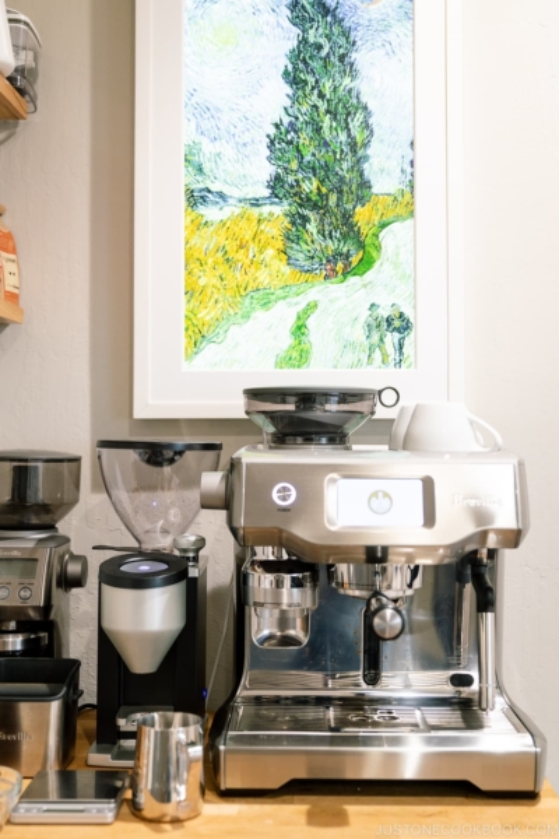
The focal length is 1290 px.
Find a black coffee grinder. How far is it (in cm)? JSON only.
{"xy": [151, 592], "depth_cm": 140.5}
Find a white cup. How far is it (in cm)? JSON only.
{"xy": [442, 429], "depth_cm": 143.3}
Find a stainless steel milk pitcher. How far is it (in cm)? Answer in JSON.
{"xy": [168, 766], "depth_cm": 130.4}
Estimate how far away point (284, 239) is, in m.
1.753
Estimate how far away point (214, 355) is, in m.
1.753
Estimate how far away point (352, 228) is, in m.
1.752
